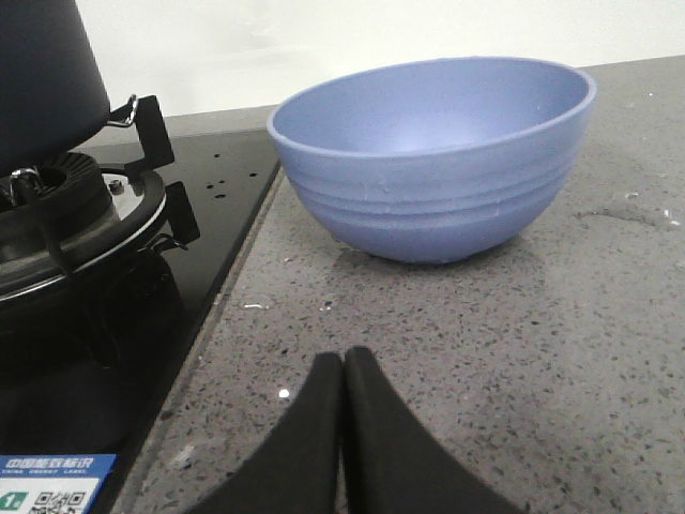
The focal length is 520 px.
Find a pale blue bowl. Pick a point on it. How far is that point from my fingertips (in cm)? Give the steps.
Where the fingertips would meet: pixel (349, 388), depth ≈ 11.7 cm
Pale blue bowl: pixel (424, 161), depth ≈ 18.5 cm
Forward = object depth − fingertip depth = 18.5 − 11.7 = 6.8 cm
Right of the fingertips ≈ 2.7 cm
Down from the fingertips ≈ -6.2 cm
Total distance = √(forward² + right² + down²) = √(6.8² + 2.7² + (-6.2)²) = 9.6 cm
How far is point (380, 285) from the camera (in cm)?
24.9
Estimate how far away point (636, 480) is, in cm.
15.0
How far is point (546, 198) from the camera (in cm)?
21.9
